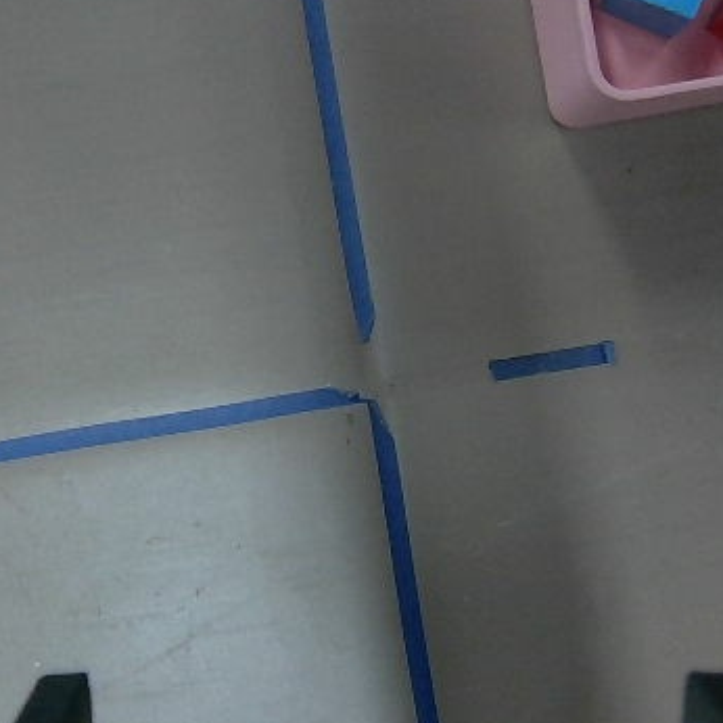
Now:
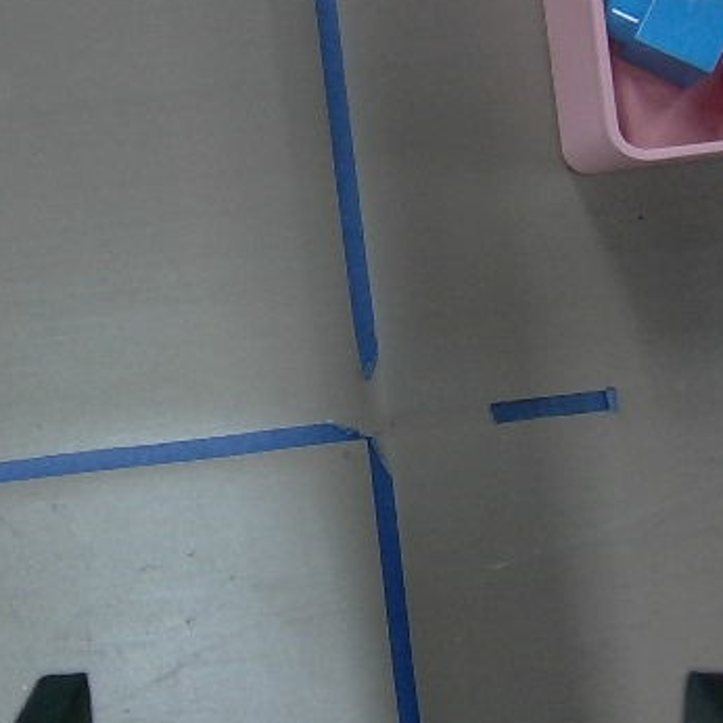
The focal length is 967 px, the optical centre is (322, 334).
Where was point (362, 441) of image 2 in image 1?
[363, 405]
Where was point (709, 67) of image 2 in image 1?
[691, 14]
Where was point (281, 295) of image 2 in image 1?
[275, 262]
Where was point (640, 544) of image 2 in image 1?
[644, 495]
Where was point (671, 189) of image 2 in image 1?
[660, 139]
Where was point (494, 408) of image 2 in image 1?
[493, 366]
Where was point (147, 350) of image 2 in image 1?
[144, 322]
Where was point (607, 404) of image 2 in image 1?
[605, 357]
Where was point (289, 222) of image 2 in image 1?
[280, 189]
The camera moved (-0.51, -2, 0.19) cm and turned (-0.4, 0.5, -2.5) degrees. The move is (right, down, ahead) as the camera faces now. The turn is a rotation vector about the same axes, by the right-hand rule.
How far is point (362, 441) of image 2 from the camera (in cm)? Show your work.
Match in image 1: (363, 405)
Lens distortion: small
With the camera's turn undone = (363, 405) rotated by (0.4, -0.5, 2.5) degrees = (352, 400)
Parallax in y = 400 - 441 = -41 px
Pixels from centre = 400 - 334 = 66 px
Depth = (focal length * move down - pixels from centre * move ahead) / parallax = (967 * (-2) - 66 * 0.19) / (-41) = (-1934 - 12.54) / (-41) = -1946.54 / (-41) = 47.5 cm
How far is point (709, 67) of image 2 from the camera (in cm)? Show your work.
Match in image 1: (691, 14)
Lens distortion: small
With the camera's turn undone = (691, 14) rotated by (0.4, -0.5, 2.5) degrees = (696, 24)
Parallax in y = 24 - 67 = -43 px
Pixels from centre = 24 - 334 = -310 px
Depth = (focal length * move down - pixels from centre * move ahead) / parallax = (967 * (-2) - (-310) * 0.19) / (-43) = (-1934 - (-58.9)) / (-43) = -1875.1 / (-43) = 43.6 cm
